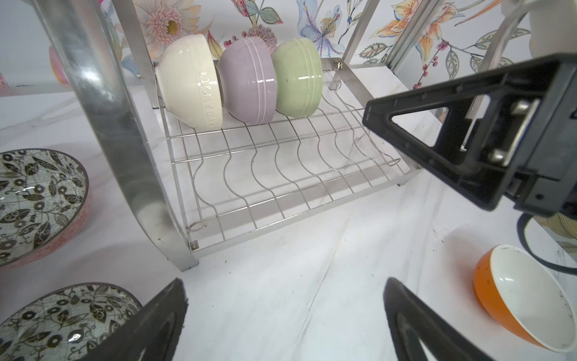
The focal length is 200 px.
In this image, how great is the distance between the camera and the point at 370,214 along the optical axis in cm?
34.1

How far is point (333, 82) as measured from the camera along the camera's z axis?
47.5cm

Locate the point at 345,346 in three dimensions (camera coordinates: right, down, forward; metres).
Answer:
(0.070, 0.188, 0.239)

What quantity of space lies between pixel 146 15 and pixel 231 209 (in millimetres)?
343

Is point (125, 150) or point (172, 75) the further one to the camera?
point (172, 75)

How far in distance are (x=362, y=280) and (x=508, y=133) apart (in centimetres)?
24.3

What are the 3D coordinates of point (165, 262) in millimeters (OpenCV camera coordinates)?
(-142, 96, 240)

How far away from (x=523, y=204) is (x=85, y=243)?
0.380 metres

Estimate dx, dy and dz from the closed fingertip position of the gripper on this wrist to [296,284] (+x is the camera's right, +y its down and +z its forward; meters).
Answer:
(0.015, 0.080, 0.166)

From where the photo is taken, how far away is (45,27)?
7.9 cm

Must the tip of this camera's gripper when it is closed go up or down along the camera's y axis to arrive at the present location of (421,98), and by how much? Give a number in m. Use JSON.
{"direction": "up", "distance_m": 0.091}

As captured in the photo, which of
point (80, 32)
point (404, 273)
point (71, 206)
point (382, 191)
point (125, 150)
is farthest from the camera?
point (382, 191)

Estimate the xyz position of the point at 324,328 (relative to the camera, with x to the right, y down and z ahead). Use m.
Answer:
(0.047, 0.172, 0.243)

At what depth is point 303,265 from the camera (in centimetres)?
27.4

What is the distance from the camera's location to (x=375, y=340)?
9.79 inches

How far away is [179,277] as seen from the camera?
9.30 inches

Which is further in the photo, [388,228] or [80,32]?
[388,228]

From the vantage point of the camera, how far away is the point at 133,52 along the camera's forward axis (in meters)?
0.272

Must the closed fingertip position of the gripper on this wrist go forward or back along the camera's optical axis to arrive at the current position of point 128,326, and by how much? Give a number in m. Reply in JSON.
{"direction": "back", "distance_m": 0.027}

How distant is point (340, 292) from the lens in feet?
0.880

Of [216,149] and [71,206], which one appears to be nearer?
[71,206]

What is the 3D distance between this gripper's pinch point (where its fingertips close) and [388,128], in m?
0.106

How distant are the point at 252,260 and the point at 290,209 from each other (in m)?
0.087

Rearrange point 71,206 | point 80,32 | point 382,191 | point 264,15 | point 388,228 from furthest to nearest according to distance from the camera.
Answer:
point 264,15
point 382,191
point 388,228
point 71,206
point 80,32

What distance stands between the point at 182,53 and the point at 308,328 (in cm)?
33.2

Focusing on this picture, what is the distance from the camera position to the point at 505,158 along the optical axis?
9.4 cm

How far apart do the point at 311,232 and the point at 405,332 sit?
0.220 metres
